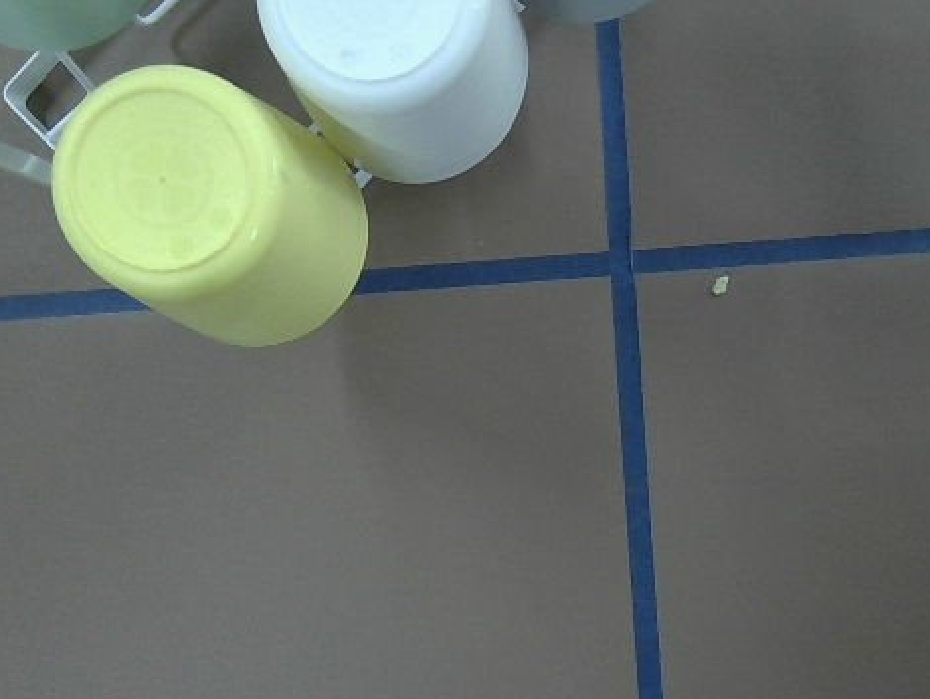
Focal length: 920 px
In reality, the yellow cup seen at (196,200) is 5.8 cm wide.
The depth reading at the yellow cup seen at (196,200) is 22.3 cm.
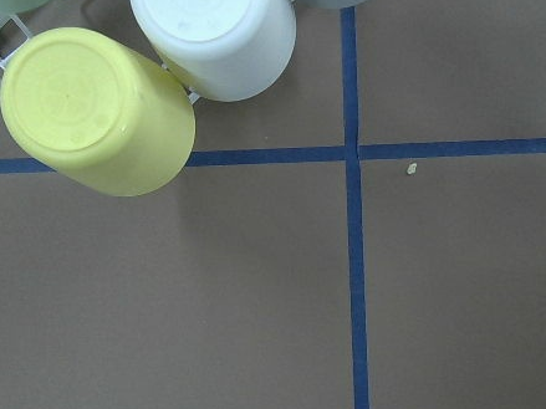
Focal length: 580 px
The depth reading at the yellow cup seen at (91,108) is 23.1 cm.
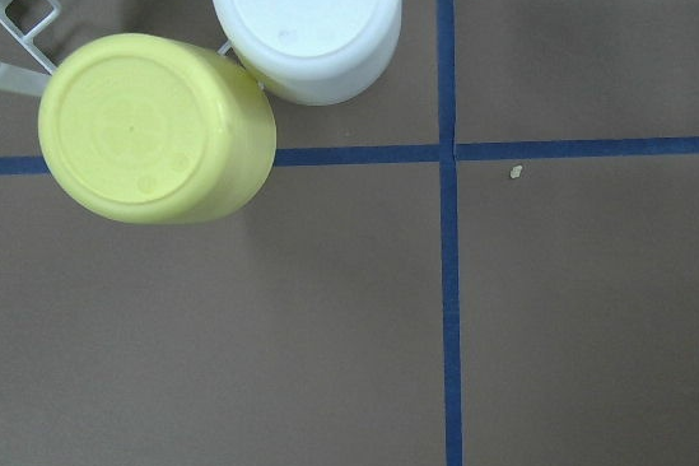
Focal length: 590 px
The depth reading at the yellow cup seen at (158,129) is 17.8 cm.
